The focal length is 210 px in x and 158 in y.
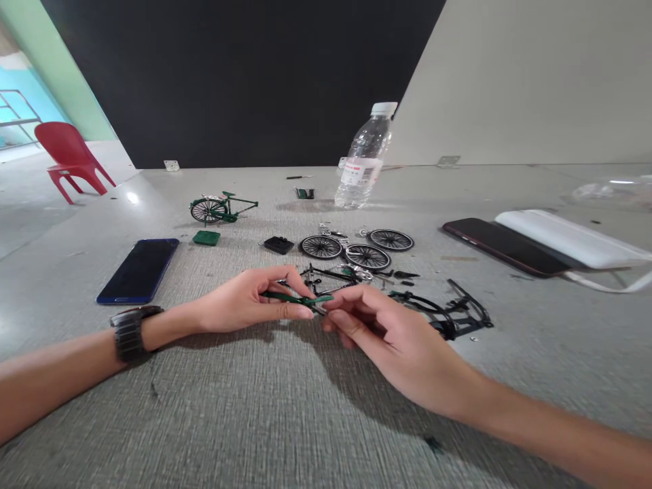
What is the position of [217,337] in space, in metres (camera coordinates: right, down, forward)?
(-0.116, 0.137, 0.210)

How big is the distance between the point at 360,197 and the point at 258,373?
0.43 m

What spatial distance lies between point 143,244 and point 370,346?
360 mm

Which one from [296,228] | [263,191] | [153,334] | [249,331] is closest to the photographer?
[153,334]

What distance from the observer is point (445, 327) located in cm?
28.8

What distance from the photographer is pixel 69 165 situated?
48.04 inches

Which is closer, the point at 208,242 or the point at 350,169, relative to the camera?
the point at 208,242

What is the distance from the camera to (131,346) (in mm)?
142

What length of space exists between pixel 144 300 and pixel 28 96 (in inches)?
219.25

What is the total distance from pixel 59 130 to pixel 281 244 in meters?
2.53

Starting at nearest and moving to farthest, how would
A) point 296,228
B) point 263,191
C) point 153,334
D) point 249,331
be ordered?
point 153,334 → point 249,331 → point 296,228 → point 263,191

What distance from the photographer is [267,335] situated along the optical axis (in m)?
0.23

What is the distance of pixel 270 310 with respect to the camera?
0.20 m

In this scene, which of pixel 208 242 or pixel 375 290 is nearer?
pixel 375 290

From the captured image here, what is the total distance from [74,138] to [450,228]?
2.66m

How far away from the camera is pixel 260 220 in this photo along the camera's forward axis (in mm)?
406

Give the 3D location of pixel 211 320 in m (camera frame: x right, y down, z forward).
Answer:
(-0.103, 0.095, 0.176)

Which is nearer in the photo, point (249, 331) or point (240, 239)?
point (249, 331)

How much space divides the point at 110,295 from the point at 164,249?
11.4cm

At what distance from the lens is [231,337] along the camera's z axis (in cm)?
21.5

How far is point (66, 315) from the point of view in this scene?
17.4 cm

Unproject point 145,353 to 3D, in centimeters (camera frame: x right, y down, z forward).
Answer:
(-15.8, 13.4, 15.3)

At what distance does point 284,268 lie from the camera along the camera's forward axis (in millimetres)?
216
